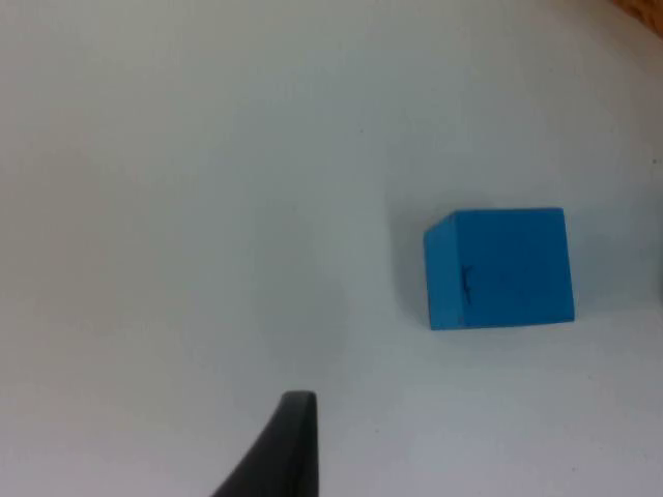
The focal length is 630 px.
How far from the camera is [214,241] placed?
11.91 inches

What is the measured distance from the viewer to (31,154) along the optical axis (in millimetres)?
299

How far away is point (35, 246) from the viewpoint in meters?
0.29

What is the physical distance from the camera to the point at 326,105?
1.055 ft

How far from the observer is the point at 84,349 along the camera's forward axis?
0.940ft

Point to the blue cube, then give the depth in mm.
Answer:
[499, 267], 268 mm

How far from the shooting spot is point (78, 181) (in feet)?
0.98

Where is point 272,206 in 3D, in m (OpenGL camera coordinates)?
(-0.030, 0.026, -0.309)

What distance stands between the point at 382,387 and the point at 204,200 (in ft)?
0.41

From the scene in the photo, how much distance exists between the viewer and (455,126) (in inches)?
12.93

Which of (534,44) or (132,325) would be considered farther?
(534,44)

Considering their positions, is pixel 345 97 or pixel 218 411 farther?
pixel 345 97

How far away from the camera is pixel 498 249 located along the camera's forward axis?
0.884ft

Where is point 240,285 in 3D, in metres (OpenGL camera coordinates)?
(-0.045, -0.012, -0.300)

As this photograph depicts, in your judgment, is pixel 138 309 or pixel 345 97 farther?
pixel 345 97

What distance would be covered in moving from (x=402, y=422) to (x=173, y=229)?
0.464ft

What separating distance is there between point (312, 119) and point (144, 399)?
0.16 metres

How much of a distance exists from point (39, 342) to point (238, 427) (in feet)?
0.32
